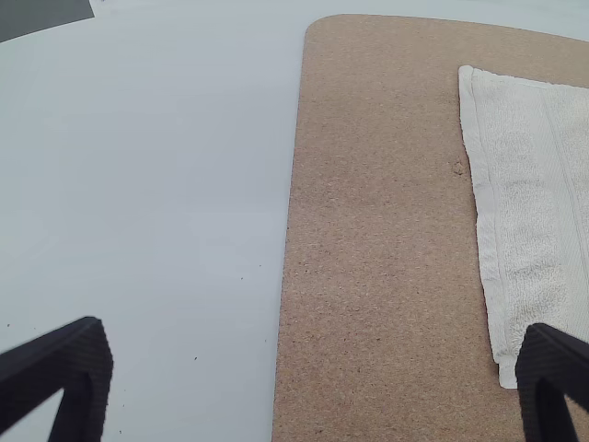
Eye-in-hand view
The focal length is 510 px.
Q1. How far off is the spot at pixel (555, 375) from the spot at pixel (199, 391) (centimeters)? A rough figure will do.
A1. 25

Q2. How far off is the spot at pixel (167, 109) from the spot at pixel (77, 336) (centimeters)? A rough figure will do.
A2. 35

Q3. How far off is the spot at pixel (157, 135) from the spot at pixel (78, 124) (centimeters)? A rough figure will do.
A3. 9

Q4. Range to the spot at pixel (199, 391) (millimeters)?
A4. 284

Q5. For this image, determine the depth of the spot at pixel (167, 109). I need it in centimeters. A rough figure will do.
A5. 40

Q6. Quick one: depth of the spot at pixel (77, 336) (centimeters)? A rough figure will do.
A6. 8

